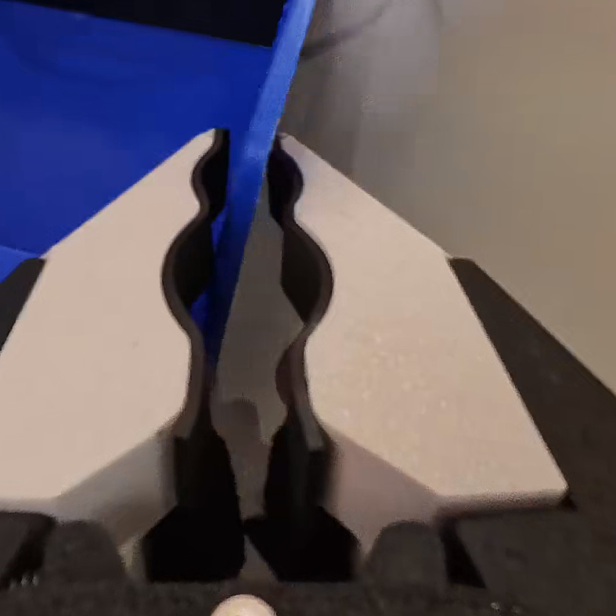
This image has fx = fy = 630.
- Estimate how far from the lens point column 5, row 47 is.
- 226 mm.
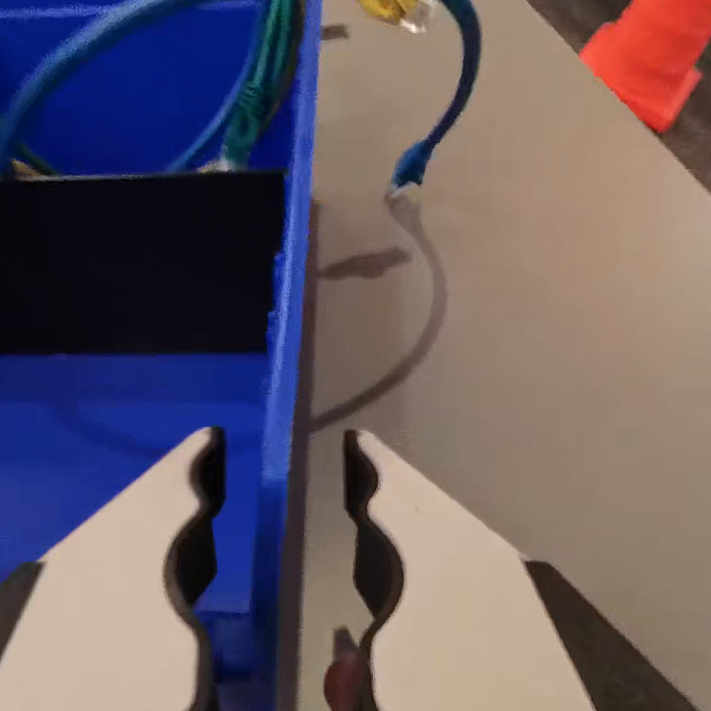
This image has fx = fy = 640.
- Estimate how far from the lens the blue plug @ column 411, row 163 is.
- 295 mm.
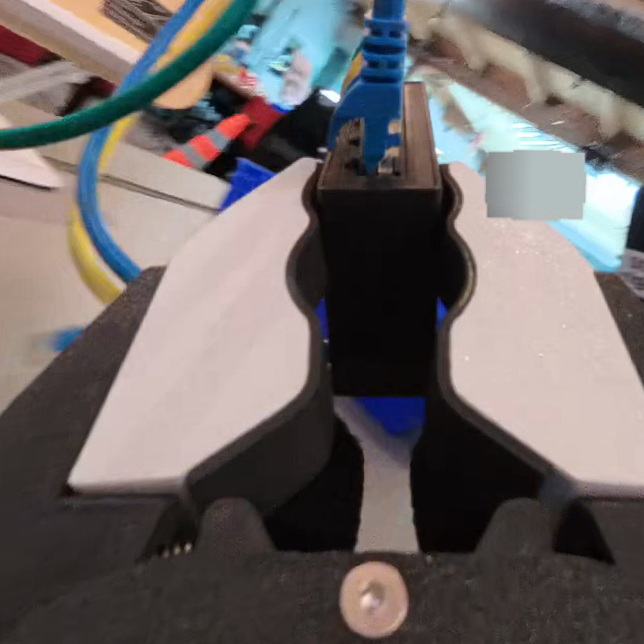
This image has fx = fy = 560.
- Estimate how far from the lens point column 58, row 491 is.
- 70 mm.
